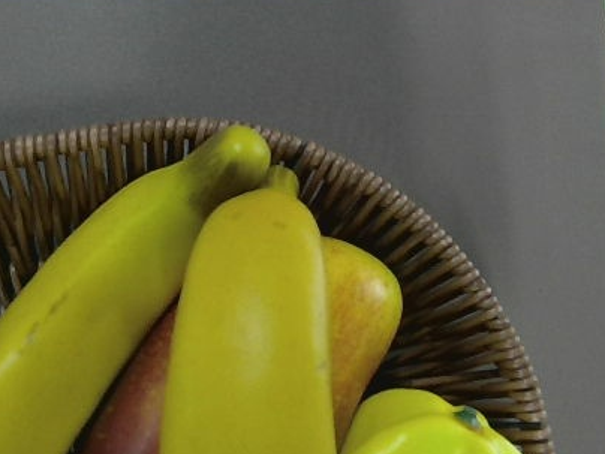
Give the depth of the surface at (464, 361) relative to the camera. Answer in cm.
23.3 cm.
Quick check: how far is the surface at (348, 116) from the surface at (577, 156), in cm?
8.9 cm.
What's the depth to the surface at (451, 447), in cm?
17.2 cm.
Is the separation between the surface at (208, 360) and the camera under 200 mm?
Yep.
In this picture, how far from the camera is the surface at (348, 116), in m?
0.253 m.
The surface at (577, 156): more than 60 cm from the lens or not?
Nope.
